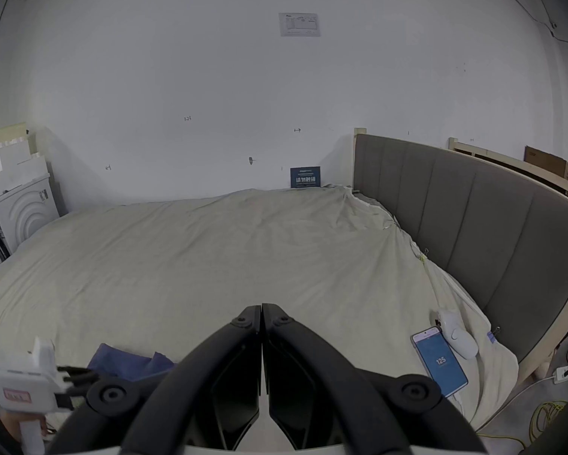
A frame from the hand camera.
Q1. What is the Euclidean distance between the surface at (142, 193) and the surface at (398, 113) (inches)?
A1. 67.9 in.

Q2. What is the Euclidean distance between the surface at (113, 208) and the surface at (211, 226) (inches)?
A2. 32.1 in.

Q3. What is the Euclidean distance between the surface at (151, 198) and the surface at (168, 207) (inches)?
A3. 11.3 in.

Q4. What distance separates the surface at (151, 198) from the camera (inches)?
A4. 46.5 in.

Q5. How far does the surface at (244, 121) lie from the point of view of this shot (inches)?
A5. 41.4 in.

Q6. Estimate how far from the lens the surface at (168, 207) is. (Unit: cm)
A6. 102.7 cm.

